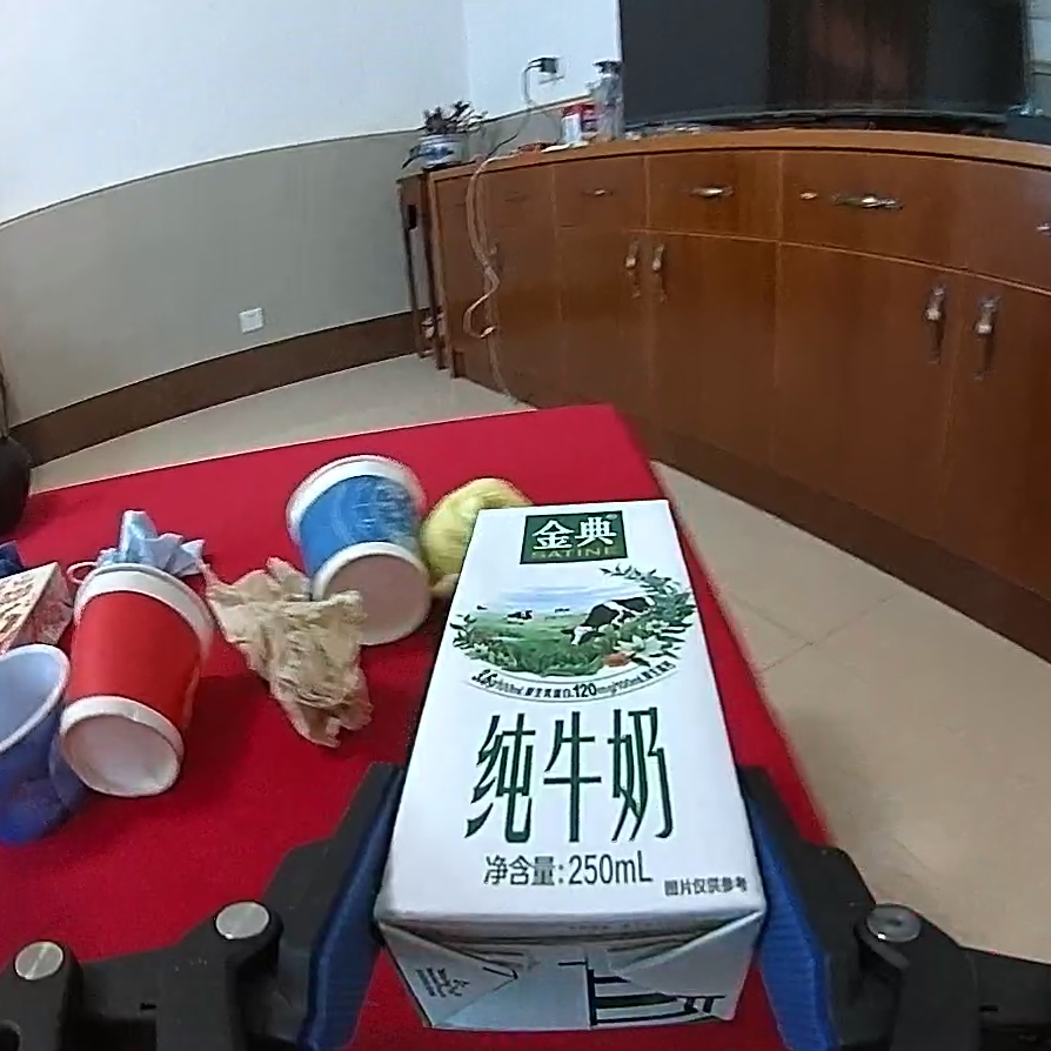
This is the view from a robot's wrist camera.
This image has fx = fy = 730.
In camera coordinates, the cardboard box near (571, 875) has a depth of 0.094 metres.
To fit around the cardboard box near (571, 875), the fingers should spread 0.051 metres.
